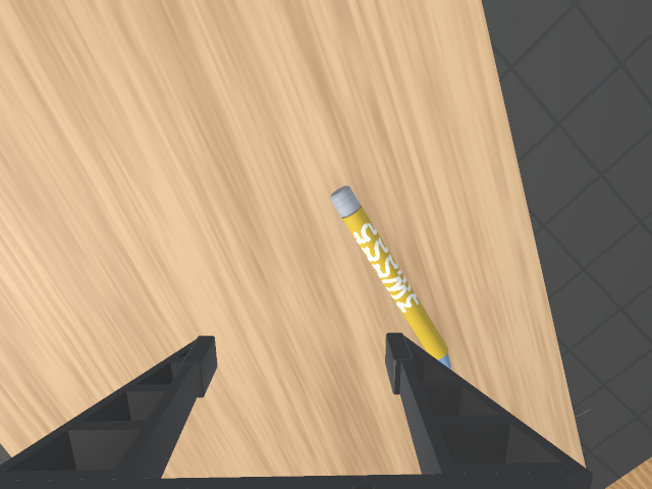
> I need to point straight at the point at (562,275). How much left/right, how much up/down? Round it.
5 inches right; 0 inches up
> pointing at the point at (638,463): required horizontal and vertical move
Round it.
8 inches right; 5 inches down
> What does the arm have to do, in the gripper's frame, to bring its fingertips to the pen? Round it.
2 inches right; 1 inch up; 2 inches forward
> pointing line of jaws within 1 inch of the point at (386,237)
no
